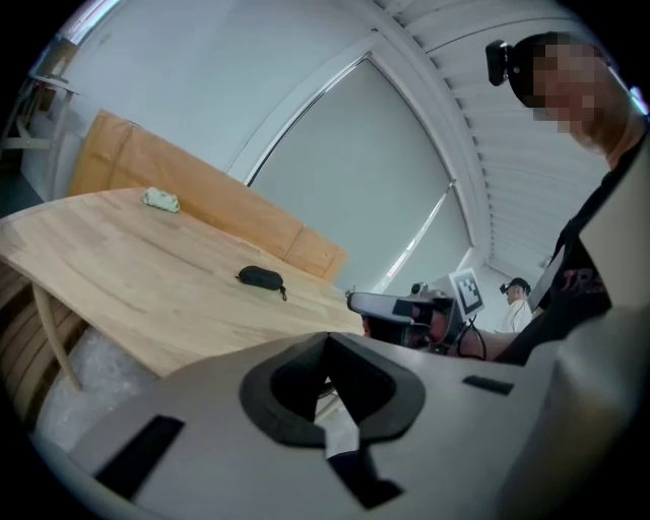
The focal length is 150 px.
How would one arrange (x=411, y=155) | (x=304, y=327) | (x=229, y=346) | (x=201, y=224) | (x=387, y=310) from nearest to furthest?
(x=387, y=310), (x=229, y=346), (x=304, y=327), (x=201, y=224), (x=411, y=155)

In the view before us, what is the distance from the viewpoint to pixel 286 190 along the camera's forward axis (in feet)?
3.17

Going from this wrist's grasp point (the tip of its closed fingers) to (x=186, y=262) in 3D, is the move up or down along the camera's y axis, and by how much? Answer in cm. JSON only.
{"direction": "up", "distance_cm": 4.0}

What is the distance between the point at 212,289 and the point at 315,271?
2.453 feet

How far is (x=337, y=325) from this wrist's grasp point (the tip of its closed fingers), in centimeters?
55.0

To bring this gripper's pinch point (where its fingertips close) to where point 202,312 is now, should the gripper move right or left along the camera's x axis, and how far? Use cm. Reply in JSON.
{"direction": "left", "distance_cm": 27.4}

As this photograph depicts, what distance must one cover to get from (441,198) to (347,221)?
1390 mm

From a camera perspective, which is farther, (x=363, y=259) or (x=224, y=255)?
(x=363, y=259)

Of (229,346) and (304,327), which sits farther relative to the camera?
(304,327)

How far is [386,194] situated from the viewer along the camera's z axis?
1.27 meters

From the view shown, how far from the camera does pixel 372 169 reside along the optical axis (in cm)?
112.8

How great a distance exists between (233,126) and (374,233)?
1316 millimetres

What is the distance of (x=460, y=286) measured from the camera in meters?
0.16

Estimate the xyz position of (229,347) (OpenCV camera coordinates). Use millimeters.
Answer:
(-188, 176, 245)

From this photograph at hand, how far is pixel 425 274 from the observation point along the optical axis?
2.00 meters

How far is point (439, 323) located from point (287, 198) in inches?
41.08

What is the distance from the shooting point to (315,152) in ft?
3.05

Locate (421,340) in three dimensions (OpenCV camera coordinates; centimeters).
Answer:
(12.6, 10.9, 16.7)

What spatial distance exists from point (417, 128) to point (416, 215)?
36.57 inches

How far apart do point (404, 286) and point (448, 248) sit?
40.12 inches

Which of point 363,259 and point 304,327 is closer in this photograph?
point 304,327

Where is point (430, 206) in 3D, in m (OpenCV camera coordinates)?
(1.233, -0.605, 1.552)

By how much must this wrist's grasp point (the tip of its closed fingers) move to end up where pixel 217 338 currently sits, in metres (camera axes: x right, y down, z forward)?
(-0.220, 0.106, 0.135)

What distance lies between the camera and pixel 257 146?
661mm

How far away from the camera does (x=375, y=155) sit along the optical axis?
1092 mm

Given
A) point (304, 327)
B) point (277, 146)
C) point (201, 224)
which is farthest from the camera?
point (277, 146)

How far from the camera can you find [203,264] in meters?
0.40
